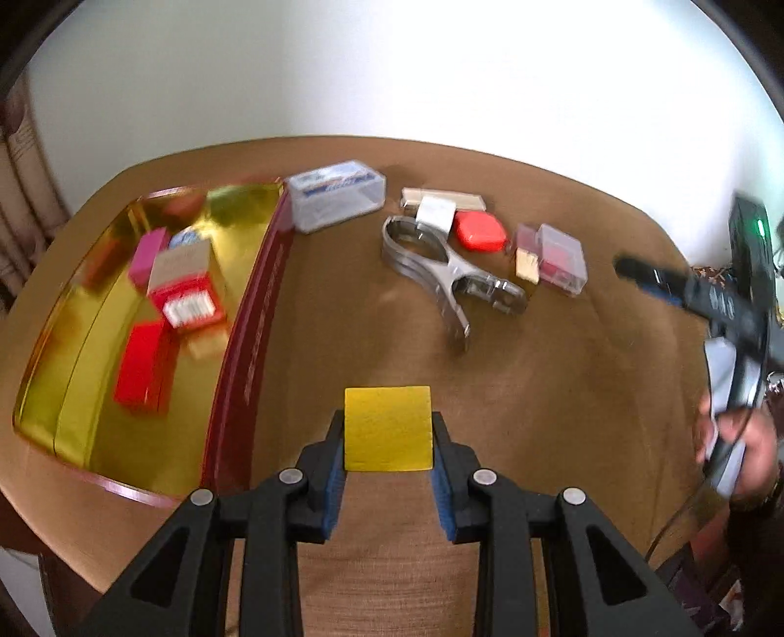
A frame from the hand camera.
If the camera had to face the small tan block seen at (527, 264) squarely, which way would it rotate, left or right?
Options: left | right
Answer: right
Going by the picture, should the tray seen at (244, 343) be shifted left or right to make it more off-centre?
Options: right | left
Answer: left
If the flat yellow block seen at (387, 429) were moved halfway toward the pink block seen at (146, 255), would it then be right of the pink block seen at (146, 255) in the camera's view?
Options: no | yes
Answer: yes
Would it be wrong to deny that the flat yellow block seen at (387, 429) is to the left of the small tan block seen at (527, 264), from the camera's perspective?
Options: no | yes
Answer: yes
If the pink block seen at (146, 255) were dragged vertically to the bottom of the photo, would the bottom-left quarter contain it?
Options: yes | no
Answer: yes
